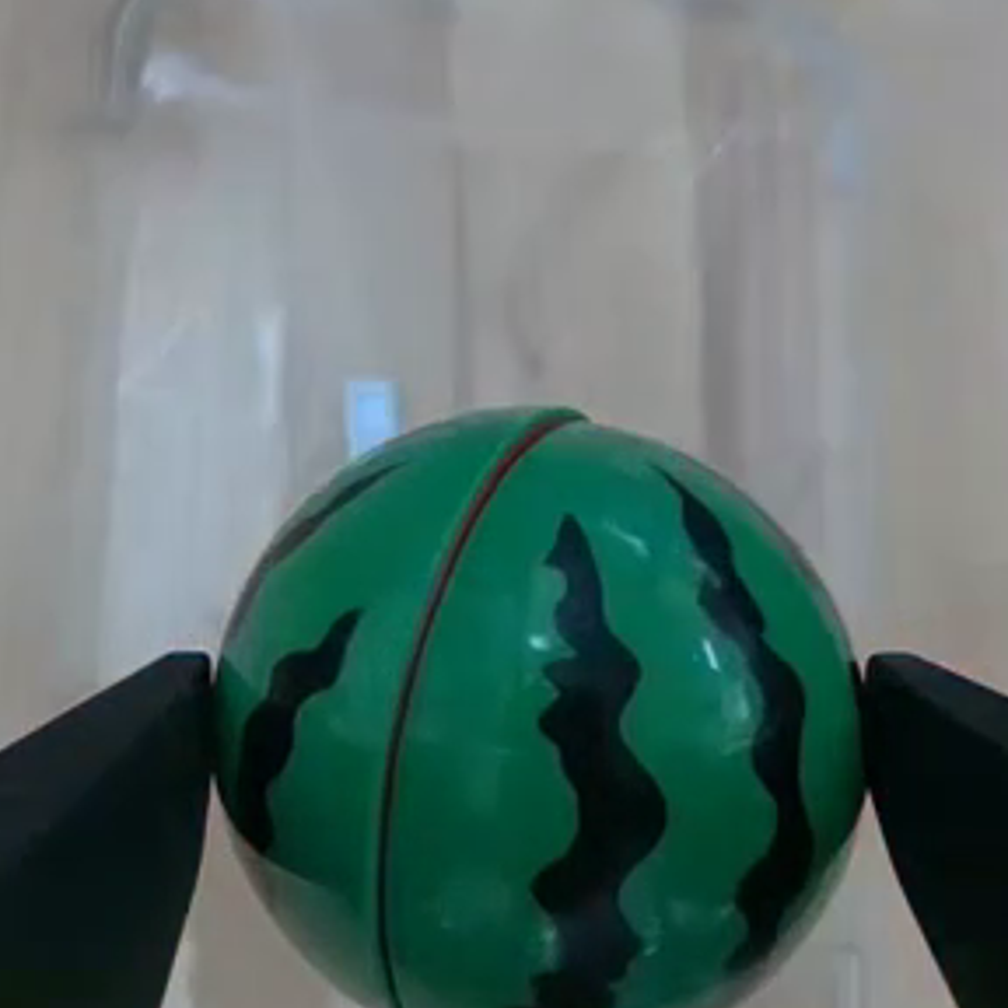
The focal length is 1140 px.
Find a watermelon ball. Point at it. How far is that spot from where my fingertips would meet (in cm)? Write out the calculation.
Where the fingertips would meet: at (554, 715), depth ≈ 11.0 cm
Watermelon ball: at (537, 740), depth ≈ 8.4 cm
Ahead = object depth - fingertip depth = 8.4 - 11.0 = -2.6 cm
Right of the fingertips ≈ -0.4 cm
Down from the fingertips ≈ -0.3 cm
Total distance = sqrt(ahead^2 + right^2 + down^2) = sqrt((-2.6)^2 + (-0.4)^2 + (-0.3)^2) = 2.6 cm
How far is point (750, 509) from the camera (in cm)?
10.3
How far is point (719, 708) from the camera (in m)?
0.09
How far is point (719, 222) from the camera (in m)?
0.22
